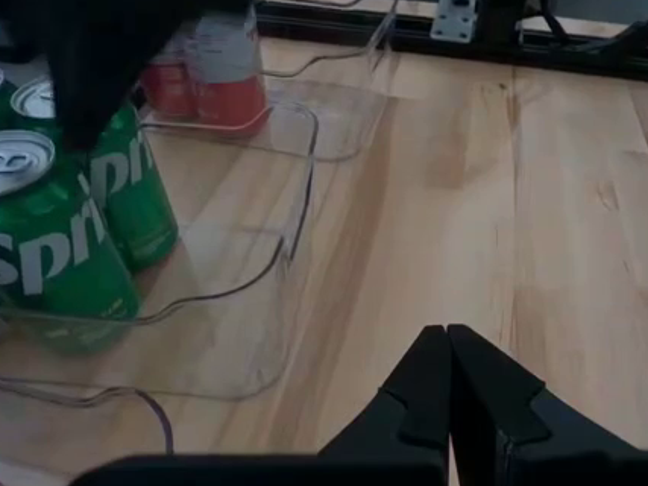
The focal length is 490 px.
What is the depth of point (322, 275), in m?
0.363
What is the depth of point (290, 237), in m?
0.389
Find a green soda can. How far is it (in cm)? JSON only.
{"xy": [14, 208], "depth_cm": 23.2}
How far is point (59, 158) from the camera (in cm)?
25.0
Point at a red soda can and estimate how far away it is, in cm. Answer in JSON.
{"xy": [223, 44], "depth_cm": 40.8}
